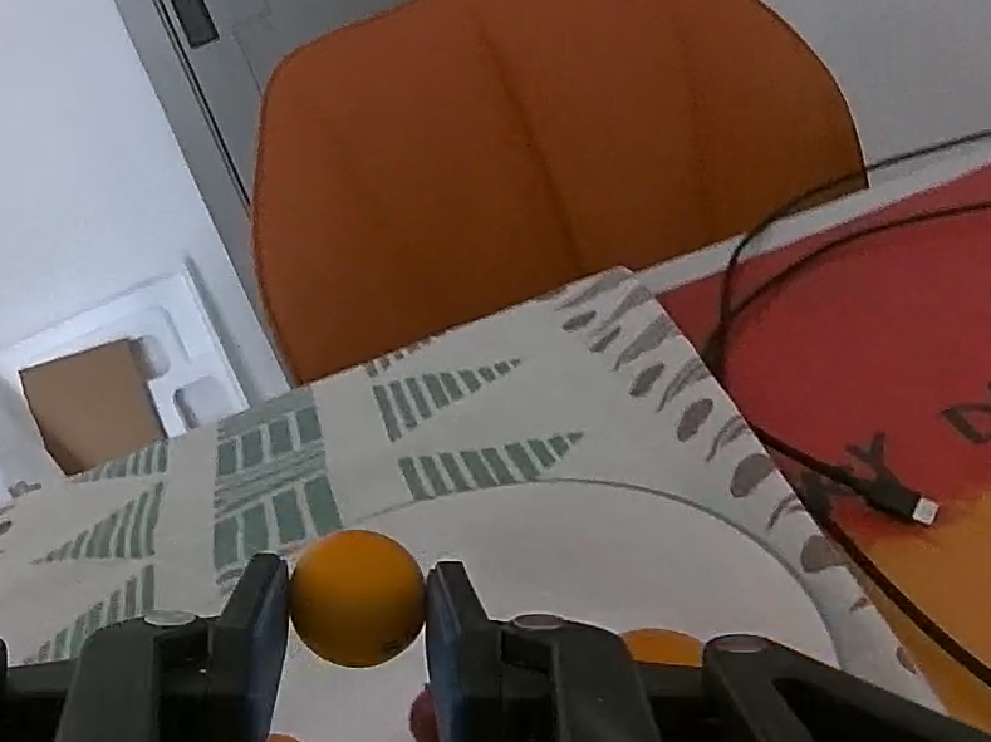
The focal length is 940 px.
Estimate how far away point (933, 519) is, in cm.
25.4
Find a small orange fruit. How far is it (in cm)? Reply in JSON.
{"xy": [353, 593], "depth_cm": 12.7}
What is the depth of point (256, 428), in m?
0.49
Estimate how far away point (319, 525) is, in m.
0.38
